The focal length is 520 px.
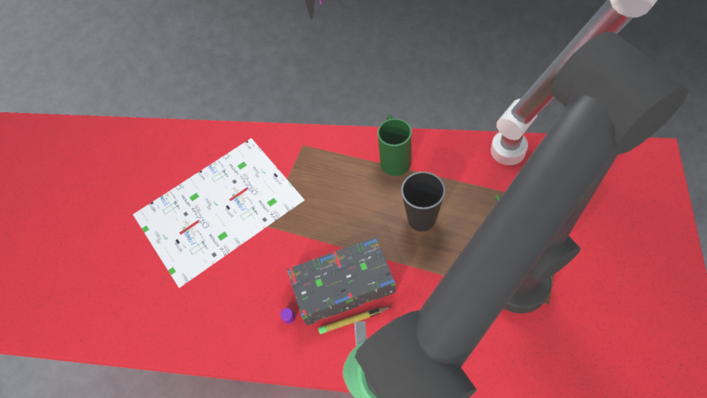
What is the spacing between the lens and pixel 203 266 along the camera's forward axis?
3.348ft

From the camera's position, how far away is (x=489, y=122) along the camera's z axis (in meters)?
2.117

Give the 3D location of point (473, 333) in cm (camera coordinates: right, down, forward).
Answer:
(10.7, 12.1, 46.9)

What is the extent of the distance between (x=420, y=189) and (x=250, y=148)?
401 millimetres

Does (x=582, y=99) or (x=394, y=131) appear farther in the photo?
(x=394, y=131)

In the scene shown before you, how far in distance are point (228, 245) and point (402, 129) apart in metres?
0.417

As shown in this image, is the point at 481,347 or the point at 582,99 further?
the point at 481,347

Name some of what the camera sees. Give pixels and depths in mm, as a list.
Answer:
- mug (394, 155): 1018 mm
- box (341, 280): 924 mm
- marker (352, 319): 930 mm
- cup (422, 196): 1007 mm

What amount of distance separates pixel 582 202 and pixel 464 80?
5.603 ft

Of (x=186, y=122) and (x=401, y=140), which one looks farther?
(x=186, y=122)

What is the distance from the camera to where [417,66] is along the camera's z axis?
2.302 metres

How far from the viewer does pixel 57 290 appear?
3.359 feet

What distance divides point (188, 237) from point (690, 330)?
928 mm

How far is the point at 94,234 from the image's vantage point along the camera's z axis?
1081mm

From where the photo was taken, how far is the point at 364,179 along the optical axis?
108.6cm

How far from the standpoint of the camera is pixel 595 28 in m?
0.720

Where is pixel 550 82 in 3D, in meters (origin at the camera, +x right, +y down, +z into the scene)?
(0.318, -0.188, 0.845)

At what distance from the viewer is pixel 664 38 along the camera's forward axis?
2253 mm
